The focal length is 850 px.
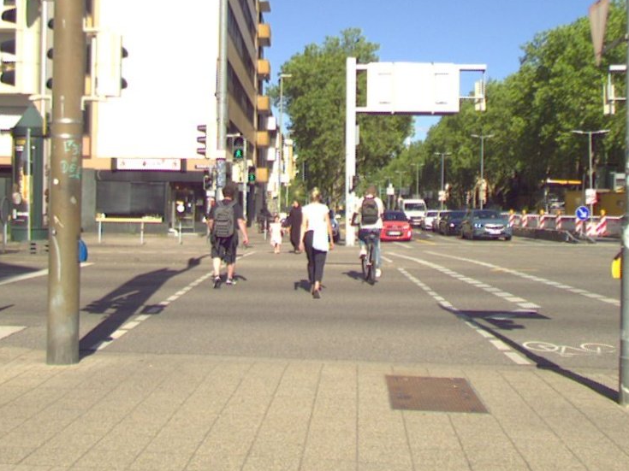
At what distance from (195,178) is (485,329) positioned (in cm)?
3082

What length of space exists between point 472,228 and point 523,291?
28549 mm

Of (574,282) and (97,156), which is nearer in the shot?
(574,282)

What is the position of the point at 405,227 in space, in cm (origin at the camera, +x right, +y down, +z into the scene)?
(414, -38, 4018)

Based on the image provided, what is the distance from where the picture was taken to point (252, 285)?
14939 mm

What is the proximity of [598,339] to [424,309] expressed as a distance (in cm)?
286

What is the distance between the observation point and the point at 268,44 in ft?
227

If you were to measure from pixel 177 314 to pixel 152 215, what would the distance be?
3535cm

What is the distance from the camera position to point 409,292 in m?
14.2

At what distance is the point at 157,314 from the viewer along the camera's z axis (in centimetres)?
1077

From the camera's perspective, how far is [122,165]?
3935 centimetres

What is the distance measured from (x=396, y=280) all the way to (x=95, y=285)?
5.52m

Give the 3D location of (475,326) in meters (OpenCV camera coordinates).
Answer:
(1.83, 1.01, 10.11)

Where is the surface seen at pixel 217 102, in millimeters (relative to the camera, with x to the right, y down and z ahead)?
(-2297, -3052, 19834)

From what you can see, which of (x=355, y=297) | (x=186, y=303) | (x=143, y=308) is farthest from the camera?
(x=355, y=297)

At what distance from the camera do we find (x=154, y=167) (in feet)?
129

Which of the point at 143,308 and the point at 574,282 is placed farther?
the point at 574,282

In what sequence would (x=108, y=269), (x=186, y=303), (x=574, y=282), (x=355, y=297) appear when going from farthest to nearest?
(x=108, y=269), (x=574, y=282), (x=355, y=297), (x=186, y=303)

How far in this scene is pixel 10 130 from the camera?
37.7 meters

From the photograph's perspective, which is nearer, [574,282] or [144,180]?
[574,282]

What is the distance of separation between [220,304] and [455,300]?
3.56 m

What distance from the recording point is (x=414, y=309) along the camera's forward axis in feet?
38.7

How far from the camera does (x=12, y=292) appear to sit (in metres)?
13.0
